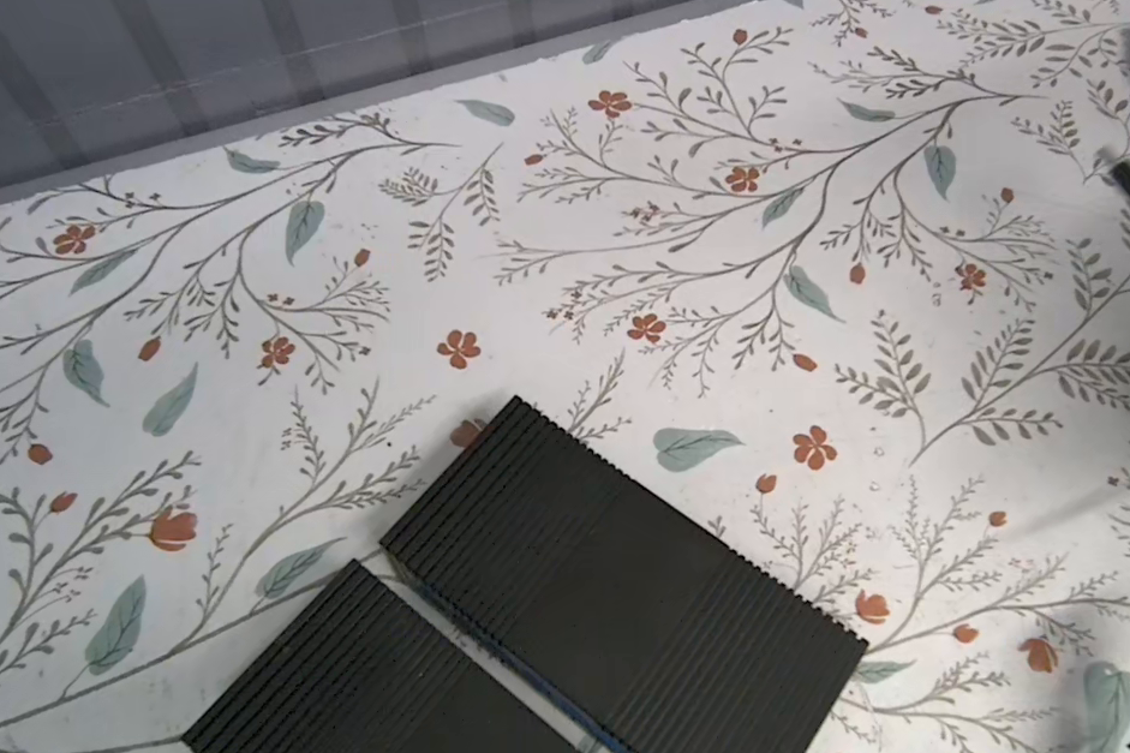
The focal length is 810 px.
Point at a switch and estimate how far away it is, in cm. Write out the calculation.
Position in the image: (615, 637)
Edge pixels: (439, 479), (806, 746)
Apparent size = sqrt((806 - 439)^2 + (746 - 479)^2) = 454 px
Actual size ≈ 13.7 cm
Depth = focal length * actual size / apparent size = 810 * 13.7 / 454 = 24.4 cm
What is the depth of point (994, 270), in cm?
34.2
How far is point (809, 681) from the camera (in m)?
0.23
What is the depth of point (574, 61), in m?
0.40
